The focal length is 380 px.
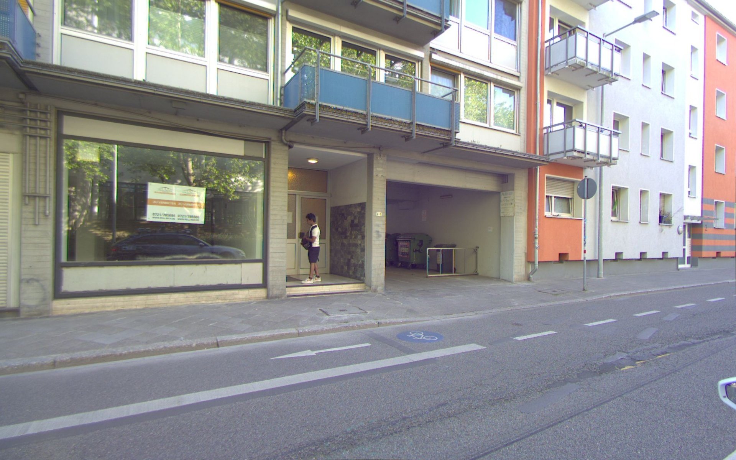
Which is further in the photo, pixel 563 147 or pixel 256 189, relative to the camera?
pixel 563 147

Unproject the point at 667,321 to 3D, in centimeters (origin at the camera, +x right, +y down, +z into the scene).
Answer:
(550, 158, 700)

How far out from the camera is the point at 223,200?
41.4 feet

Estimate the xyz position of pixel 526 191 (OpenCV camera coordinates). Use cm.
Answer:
(508, -128, 1234)

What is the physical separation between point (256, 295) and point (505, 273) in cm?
803

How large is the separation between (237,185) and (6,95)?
522 cm

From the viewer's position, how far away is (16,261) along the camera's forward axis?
6.10 meters

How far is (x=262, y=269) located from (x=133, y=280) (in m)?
2.36

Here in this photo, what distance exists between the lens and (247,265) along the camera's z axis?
8.05m

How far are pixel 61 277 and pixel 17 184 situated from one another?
1.60 meters

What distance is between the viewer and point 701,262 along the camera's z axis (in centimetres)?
1939

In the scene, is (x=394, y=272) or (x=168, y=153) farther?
(x=394, y=272)

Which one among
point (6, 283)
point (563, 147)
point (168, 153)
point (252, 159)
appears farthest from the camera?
point (563, 147)

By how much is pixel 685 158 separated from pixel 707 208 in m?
3.22

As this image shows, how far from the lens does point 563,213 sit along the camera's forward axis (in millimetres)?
13105

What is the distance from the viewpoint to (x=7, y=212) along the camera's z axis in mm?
6117

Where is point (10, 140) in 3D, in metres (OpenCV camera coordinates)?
(-5.83, -1.43, 6.11)

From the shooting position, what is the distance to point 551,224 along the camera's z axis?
12885 millimetres

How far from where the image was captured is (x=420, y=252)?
1545 centimetres

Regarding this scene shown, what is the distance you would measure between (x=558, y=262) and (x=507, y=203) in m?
3.16

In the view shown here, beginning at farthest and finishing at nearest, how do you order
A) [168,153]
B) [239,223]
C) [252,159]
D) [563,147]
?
[563,147] → [239,223] → [252,159] → [168,153]

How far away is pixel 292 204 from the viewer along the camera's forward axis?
1101cm

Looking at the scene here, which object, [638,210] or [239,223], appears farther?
[638,210]
